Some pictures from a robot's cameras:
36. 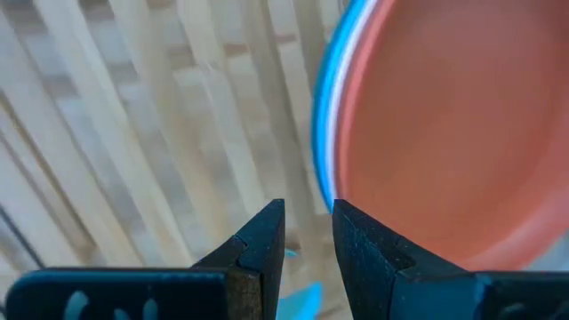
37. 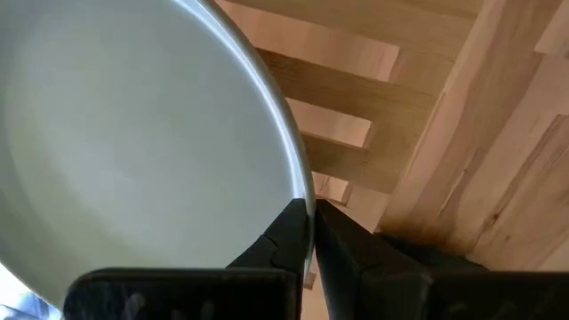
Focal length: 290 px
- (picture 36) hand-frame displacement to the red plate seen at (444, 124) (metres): right by 0.08, up by 0.02, forward by 0.07
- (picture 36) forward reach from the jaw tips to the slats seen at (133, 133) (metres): 0.16
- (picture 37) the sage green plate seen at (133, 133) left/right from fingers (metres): left by 0.08
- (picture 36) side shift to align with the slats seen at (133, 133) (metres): left by 0.15
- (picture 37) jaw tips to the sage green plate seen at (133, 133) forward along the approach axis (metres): 0.03
